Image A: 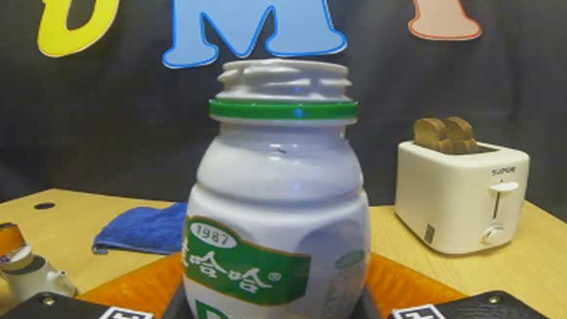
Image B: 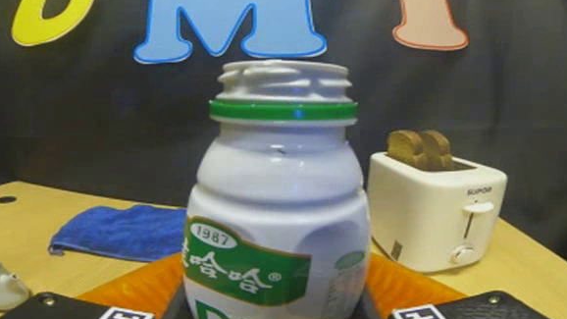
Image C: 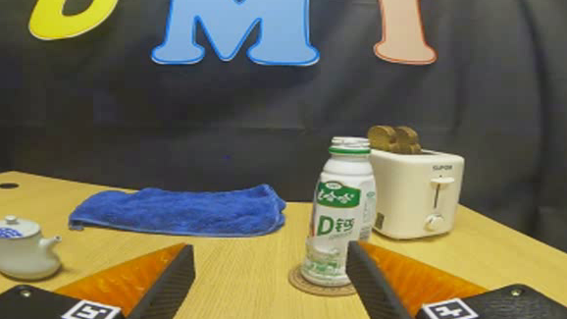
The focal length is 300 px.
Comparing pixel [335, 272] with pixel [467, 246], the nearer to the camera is pixel [335, 272].
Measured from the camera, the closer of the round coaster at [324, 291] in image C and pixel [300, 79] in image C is the round coaster at [324, 291] in image C.
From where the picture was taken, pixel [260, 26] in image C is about 562 millimetres away.
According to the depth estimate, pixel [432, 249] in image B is 295 millimetres from the camera.
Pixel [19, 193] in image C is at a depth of 422 millimetres.
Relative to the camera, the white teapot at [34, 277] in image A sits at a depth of 182 millimetres.
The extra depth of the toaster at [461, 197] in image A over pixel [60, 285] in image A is 82 millimetres.
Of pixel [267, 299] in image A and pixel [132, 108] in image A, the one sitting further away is pixel [132, 108] in image A.
